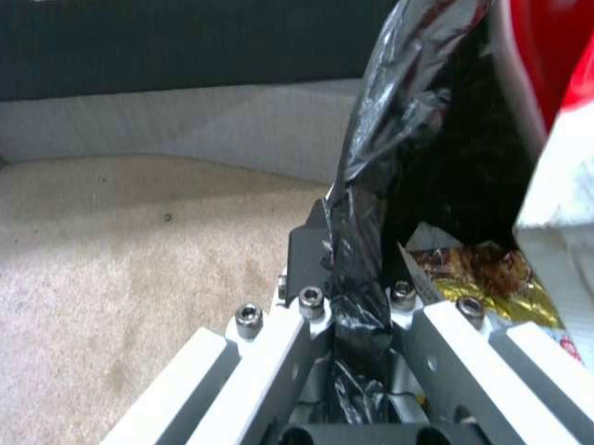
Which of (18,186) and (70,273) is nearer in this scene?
(70,273)

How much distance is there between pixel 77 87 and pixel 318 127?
0.403m

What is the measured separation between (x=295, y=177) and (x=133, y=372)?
39.0 centimetres

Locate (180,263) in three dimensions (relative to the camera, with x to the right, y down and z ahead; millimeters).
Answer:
(-207, 54, 537)

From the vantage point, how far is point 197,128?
62.6cm

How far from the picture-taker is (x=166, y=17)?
42.4cm

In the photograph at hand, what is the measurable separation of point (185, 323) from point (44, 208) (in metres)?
0.411

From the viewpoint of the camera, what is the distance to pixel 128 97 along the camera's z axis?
0.610 metres

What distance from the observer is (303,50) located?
467mm

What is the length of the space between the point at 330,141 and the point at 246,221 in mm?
195

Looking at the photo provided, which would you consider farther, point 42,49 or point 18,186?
point 18,186

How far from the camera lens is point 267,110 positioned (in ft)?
1.824

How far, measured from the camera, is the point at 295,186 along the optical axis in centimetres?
63.3

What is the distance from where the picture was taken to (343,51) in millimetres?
471

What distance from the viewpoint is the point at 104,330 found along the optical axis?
469mm

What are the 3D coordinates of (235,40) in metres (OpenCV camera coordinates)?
(-0.093, -0.203, 0.452)

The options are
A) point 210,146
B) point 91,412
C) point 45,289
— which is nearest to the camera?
point 91,412

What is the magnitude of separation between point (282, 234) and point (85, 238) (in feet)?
1.246

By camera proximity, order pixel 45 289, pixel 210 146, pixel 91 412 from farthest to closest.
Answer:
pixel 210 146 → pixel 45 289 → pixel 91 412

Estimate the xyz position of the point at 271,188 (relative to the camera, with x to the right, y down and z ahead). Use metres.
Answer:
(-0.054, -0.053, 0.633)

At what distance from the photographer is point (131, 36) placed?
438mm

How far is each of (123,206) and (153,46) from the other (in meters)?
0.282

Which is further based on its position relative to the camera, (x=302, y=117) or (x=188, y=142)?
(x=188, y=142)
